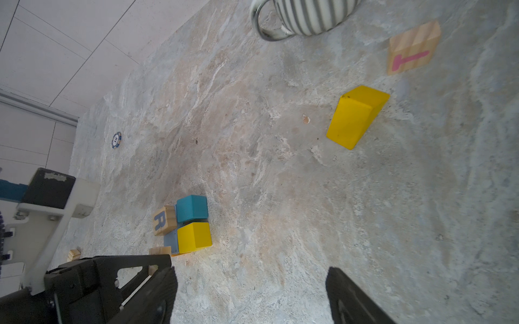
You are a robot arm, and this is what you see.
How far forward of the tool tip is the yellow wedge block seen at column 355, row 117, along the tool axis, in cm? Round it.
10 cm.

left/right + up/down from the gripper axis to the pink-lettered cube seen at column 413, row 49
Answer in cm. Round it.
13 cm to the right and 11 cm up.

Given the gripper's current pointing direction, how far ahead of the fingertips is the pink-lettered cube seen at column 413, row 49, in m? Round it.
0.11 m.

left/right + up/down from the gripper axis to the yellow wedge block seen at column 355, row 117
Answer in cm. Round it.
10 cm to the right and 6 cm up.

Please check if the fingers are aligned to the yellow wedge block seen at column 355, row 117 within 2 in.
No.

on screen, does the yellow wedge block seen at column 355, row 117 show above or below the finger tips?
Above.

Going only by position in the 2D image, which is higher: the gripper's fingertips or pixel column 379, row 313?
The gripper's fingertips.

